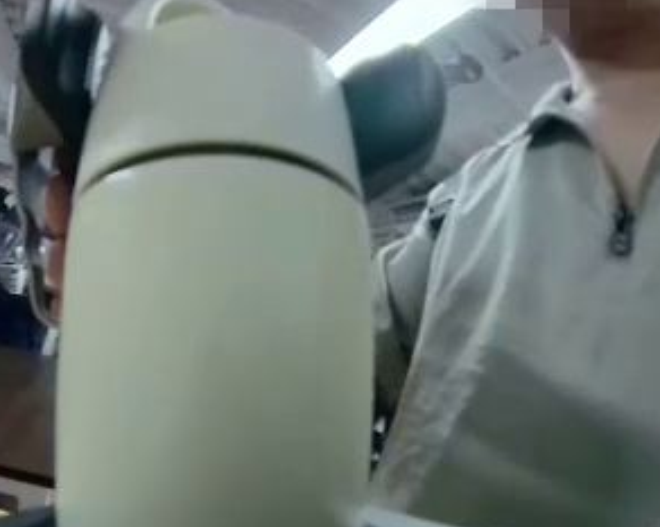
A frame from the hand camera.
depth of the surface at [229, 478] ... 48 mm
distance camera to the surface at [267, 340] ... 58 mm
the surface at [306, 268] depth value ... 66 mm
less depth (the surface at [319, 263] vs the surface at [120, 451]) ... the surface at [120, 451]
